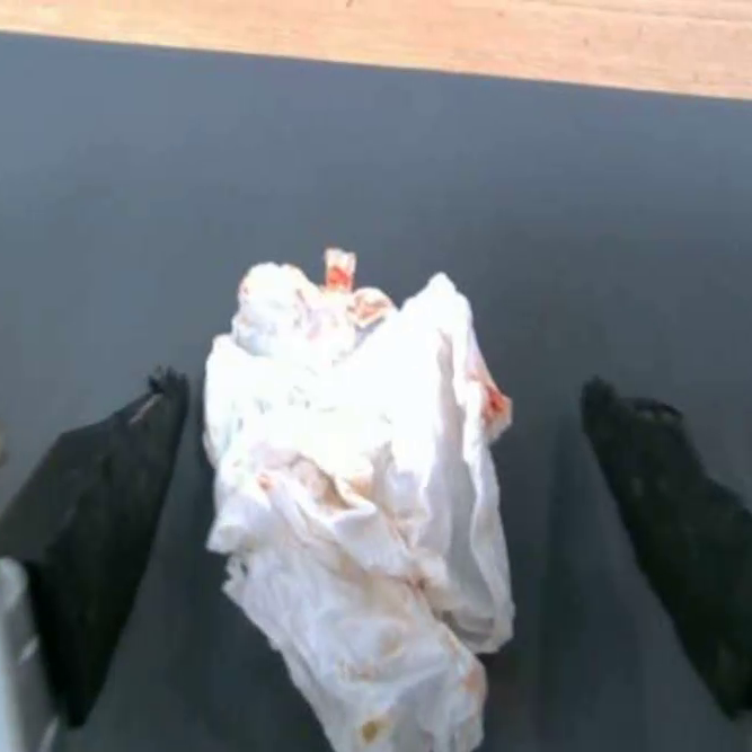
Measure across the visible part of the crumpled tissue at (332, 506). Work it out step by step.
Actual size ≈ 4.9 cm
Edges: (214, 508), (498, 504)
Size in pixels = √((498 - 214)² + (508 - 504)²) = 284 px
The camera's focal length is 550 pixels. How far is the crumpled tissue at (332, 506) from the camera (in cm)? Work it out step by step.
Depth = focal length · actual size / size in pixels = 550 · 4.9 / 284 = 9.5 cm
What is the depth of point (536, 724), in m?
0.100
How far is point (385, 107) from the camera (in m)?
0.164
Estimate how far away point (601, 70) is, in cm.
18.8
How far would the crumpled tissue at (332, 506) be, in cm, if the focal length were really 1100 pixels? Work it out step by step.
Depth = focal length · actual size / size in pixels = 1100 · 4.9 / 284 = 19.0 cm
